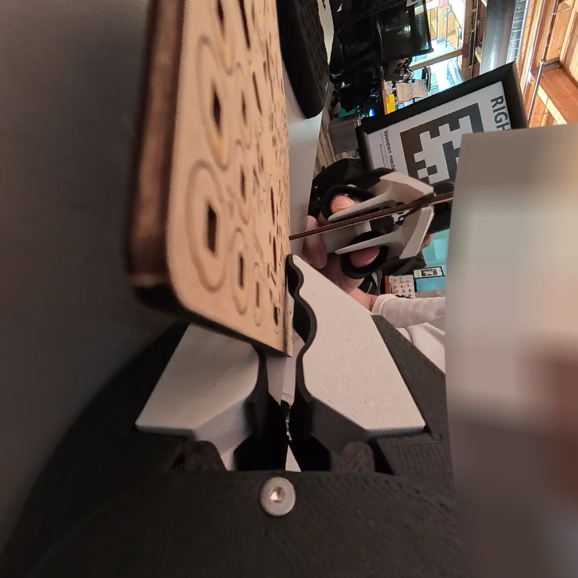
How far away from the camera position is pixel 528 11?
15.101 feet

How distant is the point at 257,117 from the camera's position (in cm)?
7.6

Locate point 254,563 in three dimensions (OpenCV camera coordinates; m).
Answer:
(-0.005, 0.039, 0.044)

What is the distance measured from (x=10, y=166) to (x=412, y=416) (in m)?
0.102

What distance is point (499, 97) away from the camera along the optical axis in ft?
1.957

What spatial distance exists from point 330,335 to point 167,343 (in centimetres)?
4.7

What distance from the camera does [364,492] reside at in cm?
5.1

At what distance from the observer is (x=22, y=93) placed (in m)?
0.066

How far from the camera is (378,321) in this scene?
0.095 metres

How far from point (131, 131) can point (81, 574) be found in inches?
4.14

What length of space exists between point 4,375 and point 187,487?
0.043 meters

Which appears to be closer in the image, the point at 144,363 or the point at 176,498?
the point at 176,498

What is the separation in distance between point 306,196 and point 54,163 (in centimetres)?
22.0

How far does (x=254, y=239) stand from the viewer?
0.230 ft

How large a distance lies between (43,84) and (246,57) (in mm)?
49

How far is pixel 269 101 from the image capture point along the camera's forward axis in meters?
0.094

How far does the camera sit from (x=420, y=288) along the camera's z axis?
3183 mm

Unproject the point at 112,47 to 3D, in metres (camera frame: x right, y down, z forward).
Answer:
(-0.053, -0.073, 0.090)

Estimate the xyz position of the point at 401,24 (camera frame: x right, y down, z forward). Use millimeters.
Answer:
(634, -1499, 1700)

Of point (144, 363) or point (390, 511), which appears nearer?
point (390, 511)
